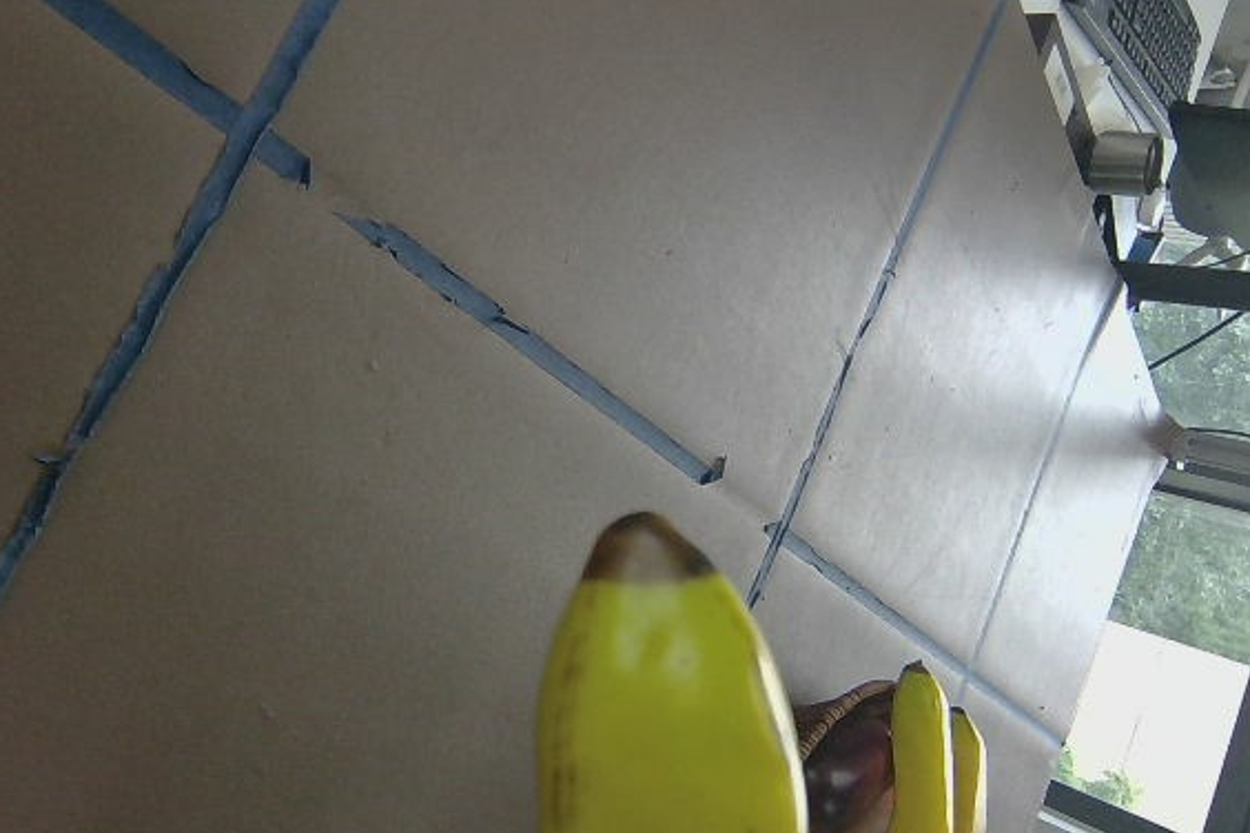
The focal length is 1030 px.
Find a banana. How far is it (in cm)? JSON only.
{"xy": [666, 743], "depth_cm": 19.3}
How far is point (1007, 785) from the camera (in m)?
1.043
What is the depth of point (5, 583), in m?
0.285
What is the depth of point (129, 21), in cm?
27.9
